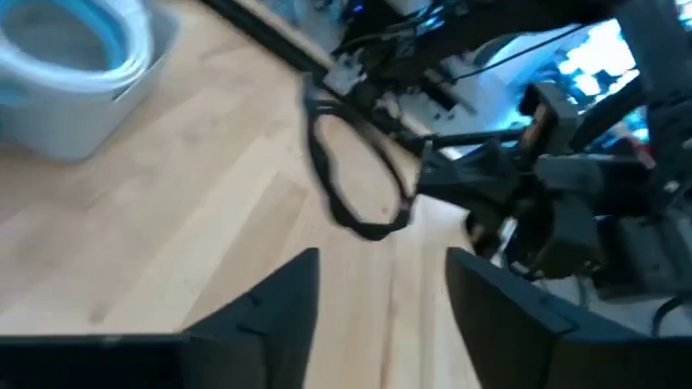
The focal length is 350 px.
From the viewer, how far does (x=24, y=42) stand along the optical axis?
0.321 m

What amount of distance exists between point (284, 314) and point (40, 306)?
251 mm

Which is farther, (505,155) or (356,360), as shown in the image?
(356,360)

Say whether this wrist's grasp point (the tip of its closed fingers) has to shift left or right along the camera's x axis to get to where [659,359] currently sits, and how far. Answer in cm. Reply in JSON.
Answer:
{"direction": "right", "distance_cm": 2.6}

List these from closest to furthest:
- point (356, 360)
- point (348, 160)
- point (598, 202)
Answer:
point (598, 202)
point (356, 360)
point (348, 160)

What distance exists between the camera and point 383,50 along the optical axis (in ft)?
2.061

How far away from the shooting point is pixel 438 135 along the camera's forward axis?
0.706 m

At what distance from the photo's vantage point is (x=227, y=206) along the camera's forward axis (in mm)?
366

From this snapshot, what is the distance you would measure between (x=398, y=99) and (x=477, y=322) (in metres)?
0.663

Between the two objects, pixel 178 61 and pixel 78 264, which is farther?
pixel 178 61

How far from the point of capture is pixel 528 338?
6.5cm

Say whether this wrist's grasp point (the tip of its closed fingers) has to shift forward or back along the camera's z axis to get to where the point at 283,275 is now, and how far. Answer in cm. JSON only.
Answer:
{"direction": "back", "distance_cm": 2.5}

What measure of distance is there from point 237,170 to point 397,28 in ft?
1.333

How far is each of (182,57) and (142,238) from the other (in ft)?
0.991

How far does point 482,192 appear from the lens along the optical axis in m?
0.294

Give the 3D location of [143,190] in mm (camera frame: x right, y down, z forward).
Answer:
(-190, -7, 322)

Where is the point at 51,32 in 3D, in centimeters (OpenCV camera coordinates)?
(-28.7, -16.0, 33.5)

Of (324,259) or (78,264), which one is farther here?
(324,259)

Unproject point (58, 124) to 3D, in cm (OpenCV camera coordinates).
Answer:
(-23.1, -5.9, 27.6)

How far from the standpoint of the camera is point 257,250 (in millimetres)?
353

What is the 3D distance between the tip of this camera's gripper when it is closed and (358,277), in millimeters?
310

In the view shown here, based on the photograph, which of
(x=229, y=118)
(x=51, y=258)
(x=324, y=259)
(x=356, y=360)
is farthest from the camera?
(x=229, y=118)

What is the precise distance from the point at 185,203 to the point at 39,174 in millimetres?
111

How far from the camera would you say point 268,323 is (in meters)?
0.062

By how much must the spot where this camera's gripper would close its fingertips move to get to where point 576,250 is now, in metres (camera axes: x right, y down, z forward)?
(0.165, 0.021, 0.157)

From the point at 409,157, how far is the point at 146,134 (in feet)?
1.559

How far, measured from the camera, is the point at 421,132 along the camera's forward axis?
74.3 cm
